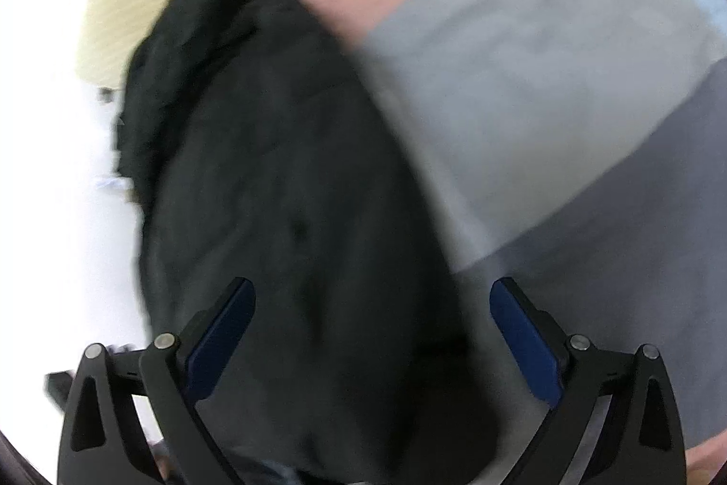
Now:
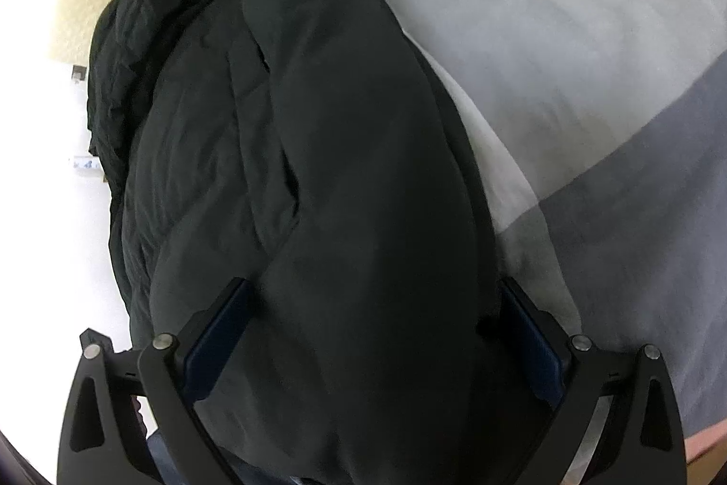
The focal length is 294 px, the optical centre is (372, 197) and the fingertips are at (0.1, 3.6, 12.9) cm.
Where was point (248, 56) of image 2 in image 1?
[267, 119]
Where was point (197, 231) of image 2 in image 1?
[223, 262]
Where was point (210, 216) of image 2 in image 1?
[235, 250]
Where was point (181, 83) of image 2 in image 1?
[210, 132]
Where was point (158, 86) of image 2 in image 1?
[189, 129]
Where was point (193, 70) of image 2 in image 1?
[221, 123]
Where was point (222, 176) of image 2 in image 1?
[246, 220]
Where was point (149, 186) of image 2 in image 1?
[179, 219]
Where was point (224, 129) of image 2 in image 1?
[247, 179]
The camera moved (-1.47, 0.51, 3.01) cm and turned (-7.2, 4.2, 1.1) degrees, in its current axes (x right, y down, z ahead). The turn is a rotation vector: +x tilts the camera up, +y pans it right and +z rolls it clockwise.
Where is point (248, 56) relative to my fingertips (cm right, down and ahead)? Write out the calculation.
In image 1: (267, 119)
Lens distortion: too large to triangulate
Depth ≈ 14.5 cm
Right of the camera ≈ -7.2 cm
Down from the camera ≈ -8.1 cm
From the fingertips = (right, down, depth) - fingertips = (-7.2, -8.1, 14.5) - (0.1, 3.6, 12.9) = (-7.3, -11.7, 1.6) cm
If I closed now, would that point be between the fingertips? no
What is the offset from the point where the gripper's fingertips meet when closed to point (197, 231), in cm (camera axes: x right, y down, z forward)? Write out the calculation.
In image 1: (223, 262)
Lens distortion: too large to triangulate
Depth ≈ 13.4 cm
Right of the camera ≈ -9.2 cm
Down from the camera ≈ 1.8 cm
From the fingertips = (right, down, depth) - fingertips = (-9.2, 1.8, 13.4) - (0.1, 3.6, 12.9) = (-9.3, -1.8, 0.5) cm
If I closed now, would that point be between the fingertips? no
